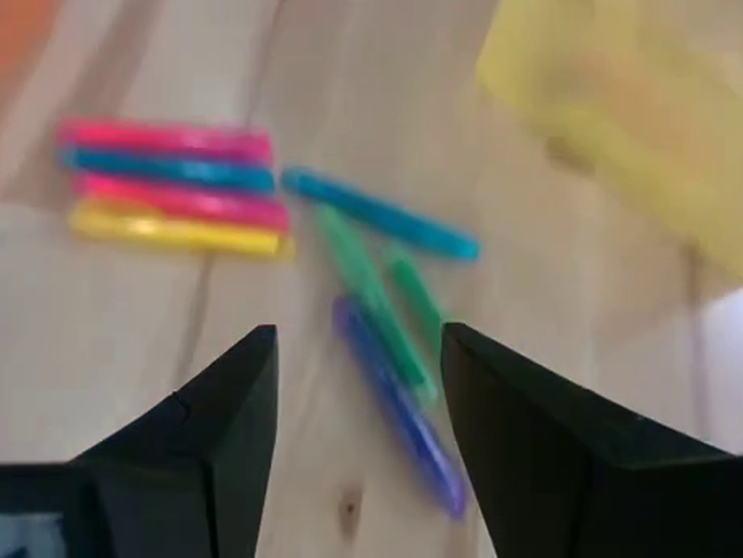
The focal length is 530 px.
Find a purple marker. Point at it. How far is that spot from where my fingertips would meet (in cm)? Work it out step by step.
Where the fingertips would meet: pixel (370, 351), depth ~ 10.9 cm
Purple marker: pixel (432, 461), depth ~ 19.3 cm
Forward = object depth - fingertip depth = 19.3 - 10.9 = 8.4 cm
Right of the fingertips ~ 3.1 cm
Down from the fingertips ~ 5.5 cm
Distance = sqrt(forward**2 + right**2 + down**2) = sqrt(8.4**2 + 3.1**2 + 5.5**2) = 10.5 cm
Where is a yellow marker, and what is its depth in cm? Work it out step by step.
Pixel: (101, 219)
Edge pixels: (72, 215), (291, 252)
Size in pixels = sqrt((291 - 72)**2 + (252 - 215)**2) = 222 px
Physical size ~ 8.7 cm
Depth = focal length * physical size / size in pixels = 530 * 8.7 / 222 = 20.8 cm
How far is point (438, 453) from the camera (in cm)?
19.4
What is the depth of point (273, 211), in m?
0.22
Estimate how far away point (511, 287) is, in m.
0.23
